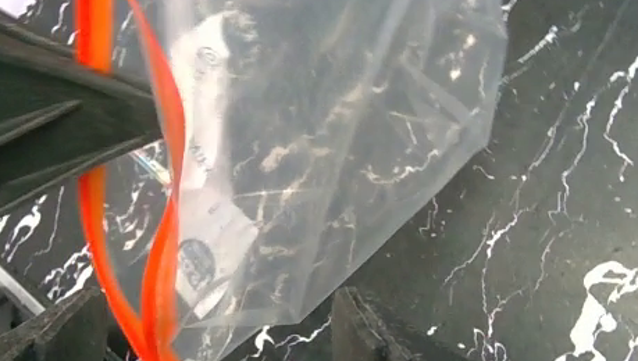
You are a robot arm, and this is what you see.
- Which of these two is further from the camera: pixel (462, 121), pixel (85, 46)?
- As for pixel (462, 121) and pixel (85, 46), the farther away is pixel (462, 121).
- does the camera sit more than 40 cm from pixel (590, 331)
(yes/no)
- no
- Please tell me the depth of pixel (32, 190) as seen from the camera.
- Pixel (32, 190) appears at a camera distance of 19.8 cm.
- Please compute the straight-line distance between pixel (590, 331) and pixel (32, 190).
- The distance separating pixel (590, 331) and pixel (32, 190) is roughly 27.6 cm.
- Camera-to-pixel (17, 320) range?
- The camera sees pixel (17, 320) at a depth of 47.0 cm.
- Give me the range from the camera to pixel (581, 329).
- The distance between the lens and pixel (581, 329) is 32.1 cm.
